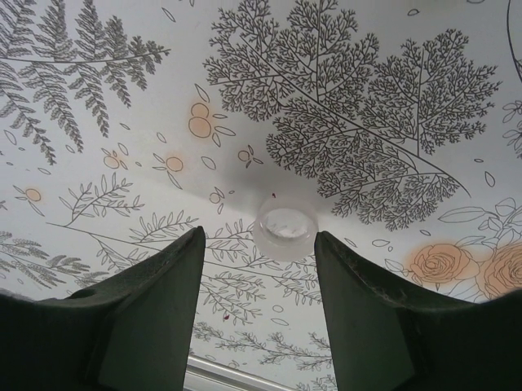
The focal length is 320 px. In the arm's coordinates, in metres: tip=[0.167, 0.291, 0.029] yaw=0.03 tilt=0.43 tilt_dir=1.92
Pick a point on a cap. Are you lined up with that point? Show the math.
Cap: at (284, 234)
Where the gripper would land: (265, 213)
Error right in the image: about 0.010 m
Error up in the image: about -0.012 m
Image right, in the arm's axes = (cos(yaw), sin(yaw)) = (cos(0.03), sin(0.03)) = (1.000, 0.030)
Image up, in the arm's axes = (-sin(yaw), cos(yaw)) = (-0.030, 1.000)
Move = error right * image right + error up * image up = 0.010 * (1.000, 0.030) + (-0.012) * (-0.030, 1.000) = (0.010, -0.012) m
Goal = tip + move = (0.167, 0.291) + (0.010, -0.012) = (0.177, 0.279) m
Distance to move = sqrt(0.010^2 + (-0.012)^2) = 0.016 m
Lined up (within 0.02 m)? 0.016 < 0.02, so yes
